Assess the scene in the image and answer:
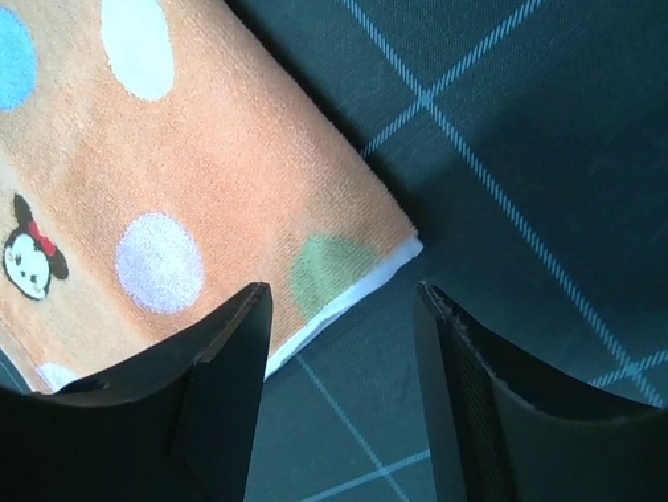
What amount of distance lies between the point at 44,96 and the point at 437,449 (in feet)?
0.718

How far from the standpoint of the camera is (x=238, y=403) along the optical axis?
110 millimetres

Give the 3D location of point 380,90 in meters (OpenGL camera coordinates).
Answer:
(0.015, 0.052, -0.166)

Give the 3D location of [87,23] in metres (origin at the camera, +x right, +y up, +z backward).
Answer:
(-0.097, 0.090, -0.202)

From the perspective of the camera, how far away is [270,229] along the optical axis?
0.636 feet

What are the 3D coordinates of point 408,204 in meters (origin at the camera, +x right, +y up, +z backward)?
(0.025, 0.016, -0.174)

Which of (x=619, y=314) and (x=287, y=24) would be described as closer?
(x=619, y=314)

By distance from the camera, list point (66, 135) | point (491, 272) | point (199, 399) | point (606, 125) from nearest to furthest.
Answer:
1. point (199, 399)
2. point (606, 125)
3. point (491, 272)
4. point (66, 135)

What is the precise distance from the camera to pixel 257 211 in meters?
0.194

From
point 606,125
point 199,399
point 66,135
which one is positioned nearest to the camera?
point 199,399

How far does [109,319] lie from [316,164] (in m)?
0.147

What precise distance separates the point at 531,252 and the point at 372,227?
5.1 cm

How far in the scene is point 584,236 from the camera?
0.151 metres

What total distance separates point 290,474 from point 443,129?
0.577 ft

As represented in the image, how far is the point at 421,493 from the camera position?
0.213m

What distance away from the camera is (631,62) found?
0.430ft

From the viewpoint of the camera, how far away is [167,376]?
7.9 centimetres

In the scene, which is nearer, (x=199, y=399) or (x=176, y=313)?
(x=199, y=399)

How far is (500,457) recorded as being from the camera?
0.069 metres

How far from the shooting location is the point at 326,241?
0.182 m

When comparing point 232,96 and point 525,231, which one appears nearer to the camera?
point 525,231

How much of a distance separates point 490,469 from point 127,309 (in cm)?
20.9
